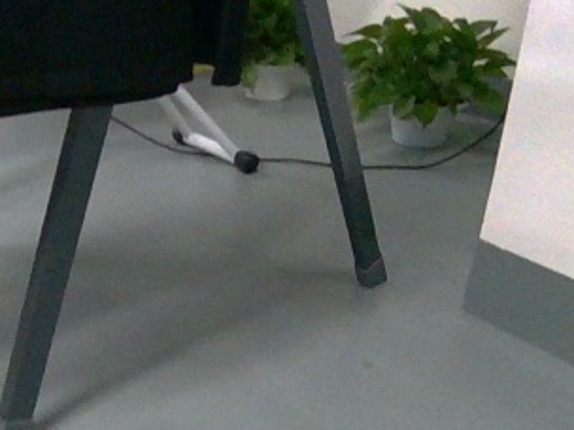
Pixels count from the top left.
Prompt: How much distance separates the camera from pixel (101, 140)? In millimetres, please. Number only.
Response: 760

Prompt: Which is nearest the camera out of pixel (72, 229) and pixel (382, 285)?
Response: pixel (72, 229)

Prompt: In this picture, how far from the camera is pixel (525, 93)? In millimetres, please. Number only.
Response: 1065

